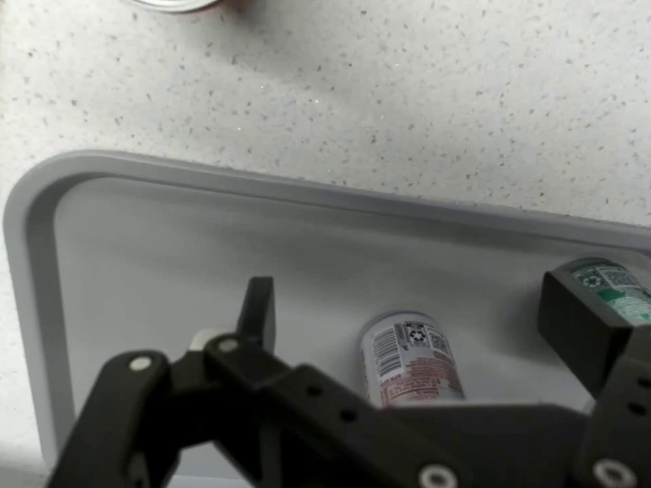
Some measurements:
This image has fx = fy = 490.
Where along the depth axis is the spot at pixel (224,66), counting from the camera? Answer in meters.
roughly 0.237 meters
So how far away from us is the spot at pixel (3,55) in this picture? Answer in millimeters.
roughly 229 millimeters
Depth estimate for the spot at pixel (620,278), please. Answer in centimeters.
roughly 28.5 centimeters
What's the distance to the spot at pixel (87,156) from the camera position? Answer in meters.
roughly 0.240 meters
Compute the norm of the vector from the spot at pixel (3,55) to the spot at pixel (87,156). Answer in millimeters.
roughly 59 millimeters
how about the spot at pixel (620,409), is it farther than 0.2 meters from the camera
no
